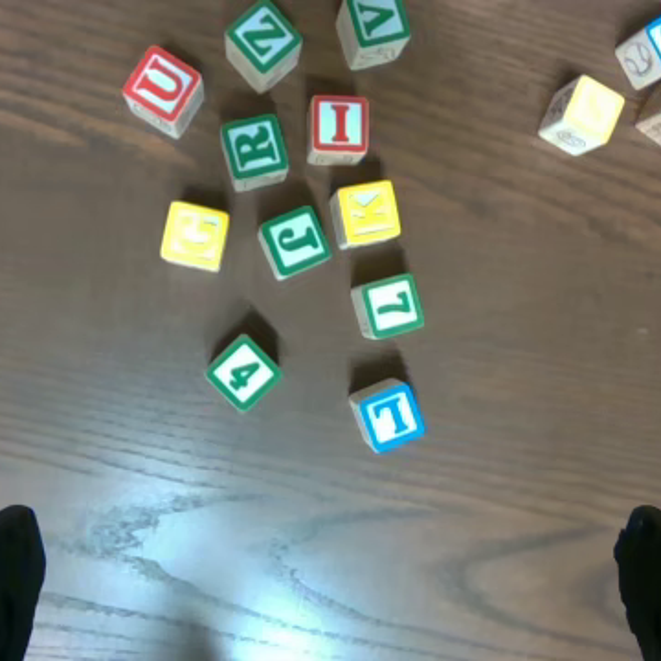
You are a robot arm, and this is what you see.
In the pointing direction, the distance still to close between the jaws and the cube @ (360, 37) is 281 millimetres.
The gripper's vertical error to the cube @ (360, 37), expressed in its own frame, is 73 millimetres up.
The side-to-side move that centers the gripper on the yellow block @ (197, 223) is 66 millimetres left.
The lateral correction needed for the cube @ (360, 37) is to the right.
Projected onto the approach axis, the distance from the fingertips to the yellow block @ (197, 223) comes to 230 millimetres.
